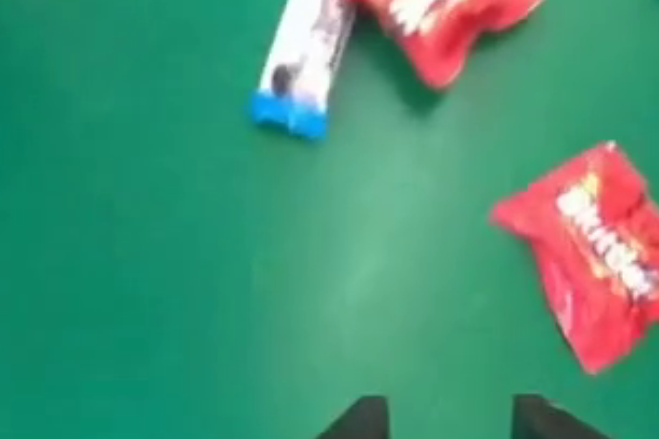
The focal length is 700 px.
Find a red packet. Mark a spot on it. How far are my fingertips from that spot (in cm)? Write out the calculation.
Where the fingertips would meet: pixel (459, 431), depth ≈ 11.0 cm
Red packet: pixel (617, 267), depth ≈ 29.6 cm
Ahead = object depth - fingertip depth = 29.6 - 11.0 = 18.6 cm
Right of the fingertips ≈ 8.4 cm
Down from the fingertips ≈ -3.7 cm
Straight-line distance = sqrt(ahead^2 + right^2 + down^2) = sqrt(18.6^2 + 8.4^2 + (-3.7)^2) = 20.7 cm
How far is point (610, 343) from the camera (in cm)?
29.6
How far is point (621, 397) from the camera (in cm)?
29.5
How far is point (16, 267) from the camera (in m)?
0.264
